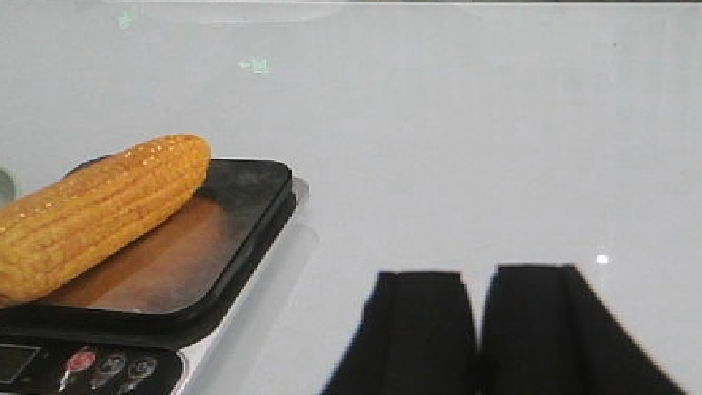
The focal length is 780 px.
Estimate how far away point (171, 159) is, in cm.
41.3
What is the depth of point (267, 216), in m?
0.43
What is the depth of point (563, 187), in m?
0.52
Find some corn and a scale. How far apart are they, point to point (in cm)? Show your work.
Corn: pixel (64, 227), depth ≈ 36.2 cm
Scale: pixel (92, 362), depth ≈ 34.5 cm
Offset in the image plane ≈ 6.0 cm
Depth offset = 36.2 - 34.5 = 1.7 cm
Straight-line distance = √(offset in the image plane² + depth offset²) = √(6.0² + 1.7²) = 6.2 cm
